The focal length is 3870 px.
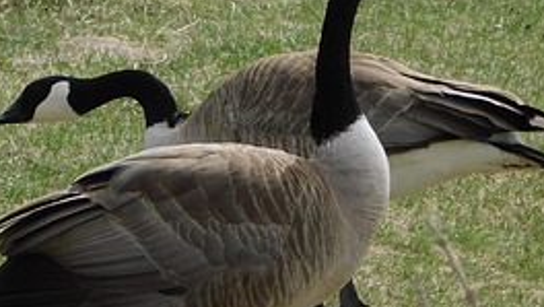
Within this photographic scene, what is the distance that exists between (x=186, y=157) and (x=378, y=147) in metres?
0.93

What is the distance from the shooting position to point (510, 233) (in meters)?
16.5

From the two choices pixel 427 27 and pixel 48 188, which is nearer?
pixel 48 188

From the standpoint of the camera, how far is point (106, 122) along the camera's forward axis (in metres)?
18.7

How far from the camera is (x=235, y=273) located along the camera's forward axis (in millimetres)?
12041

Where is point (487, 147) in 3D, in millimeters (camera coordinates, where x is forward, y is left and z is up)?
(14671, -817, 23)

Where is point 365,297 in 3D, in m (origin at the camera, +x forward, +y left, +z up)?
(15.13, -0.37, -0.56)

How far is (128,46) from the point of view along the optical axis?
20841mm

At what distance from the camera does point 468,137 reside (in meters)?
14.6

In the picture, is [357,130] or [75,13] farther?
[75,13]

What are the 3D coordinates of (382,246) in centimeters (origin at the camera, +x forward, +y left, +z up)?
(1620, -46, -39)

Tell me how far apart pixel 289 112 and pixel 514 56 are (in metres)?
6.86

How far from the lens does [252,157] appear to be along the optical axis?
12596 mm

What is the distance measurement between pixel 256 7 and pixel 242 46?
166 centimetres

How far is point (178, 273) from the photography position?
11.9 metres

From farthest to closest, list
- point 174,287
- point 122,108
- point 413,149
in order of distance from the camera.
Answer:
1. point 122,108
2. point 413,149
3. point 174,287

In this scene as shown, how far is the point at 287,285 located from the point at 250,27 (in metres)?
9.60

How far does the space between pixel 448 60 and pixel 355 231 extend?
8.39 m

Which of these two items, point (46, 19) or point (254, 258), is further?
point (46, 19)

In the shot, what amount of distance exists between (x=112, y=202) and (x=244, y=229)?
0.42 meters

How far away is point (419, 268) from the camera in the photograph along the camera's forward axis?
51.3ft

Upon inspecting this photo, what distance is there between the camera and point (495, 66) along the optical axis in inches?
826

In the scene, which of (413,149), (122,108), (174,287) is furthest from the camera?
(122,108)
